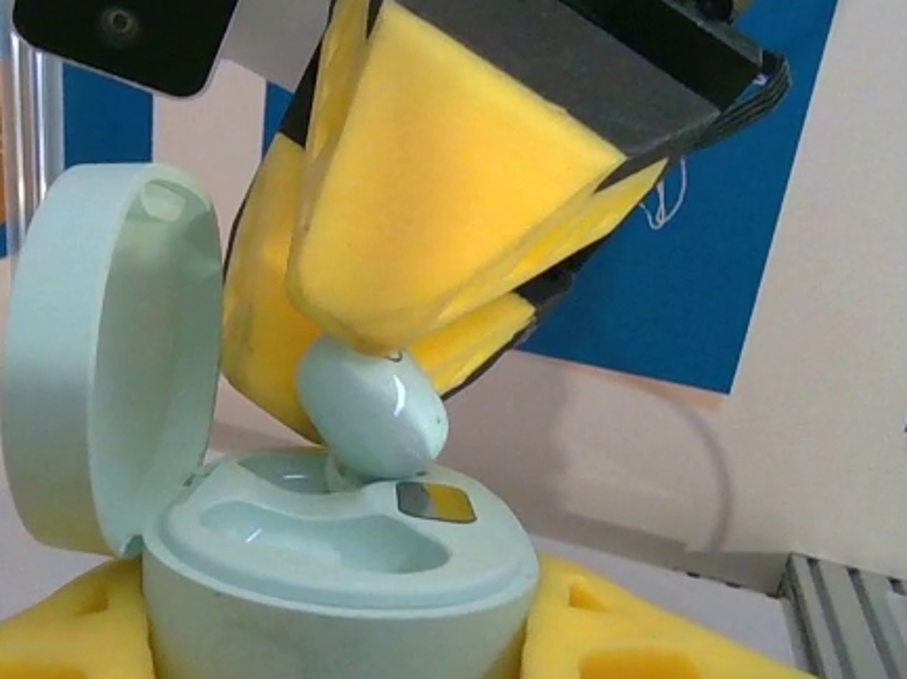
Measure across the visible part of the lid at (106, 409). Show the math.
Actual size ≈ 4.1 cm
Edges: (93, 551), (129, 165)
Size in the image = √((129 − 93)² + (551 − 165)²) = 388 px
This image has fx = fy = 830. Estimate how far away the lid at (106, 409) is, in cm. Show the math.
Distance = focal length × actual size ÷ size in the image = 830 × 4.1 ÷ 388 = 8.8 cm
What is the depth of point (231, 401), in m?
0.815
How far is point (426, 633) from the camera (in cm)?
7.0
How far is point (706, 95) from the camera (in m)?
0.134
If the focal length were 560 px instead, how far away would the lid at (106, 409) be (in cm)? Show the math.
Distance = focal length × actual size ÷ size in the image = 560 × 4.1 ÷ 388 = 5.9 cm
